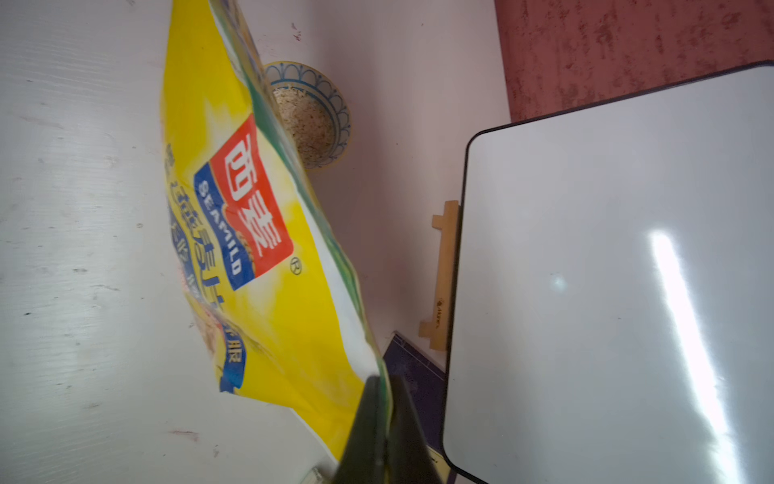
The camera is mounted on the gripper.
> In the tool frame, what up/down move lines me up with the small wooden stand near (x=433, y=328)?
Down 6.6 in.
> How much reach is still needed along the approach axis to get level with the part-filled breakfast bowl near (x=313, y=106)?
12.0 in.
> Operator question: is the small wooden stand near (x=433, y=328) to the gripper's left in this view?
No.
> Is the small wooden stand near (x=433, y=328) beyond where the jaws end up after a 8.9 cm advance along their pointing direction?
Yes.
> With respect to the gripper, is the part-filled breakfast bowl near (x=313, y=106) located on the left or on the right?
Left.
